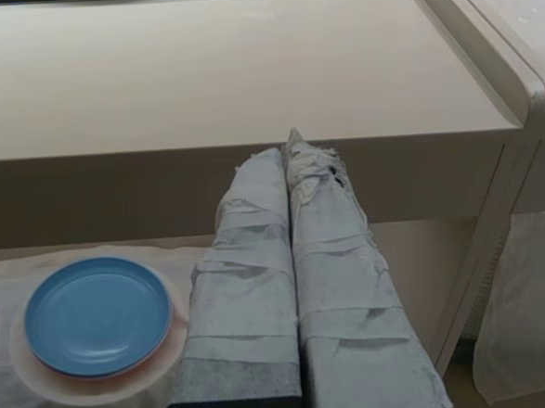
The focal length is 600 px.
From where this photo was taken, how far away is the surface at (50, 398)? Measure in millimeters. 701
How far away does the surface at (434, 30) sit from the point where this was shot? Measure in millimeters. 565
1000 mm — is the surface at (480, 223) closer than that to the camera? Yes
How far into the scene is the surface at (173, 289), counting from the camera? Measure in millimeters. 822
what is distance of the surface at (466, 43) to the camera
Measure in millimeters. 532
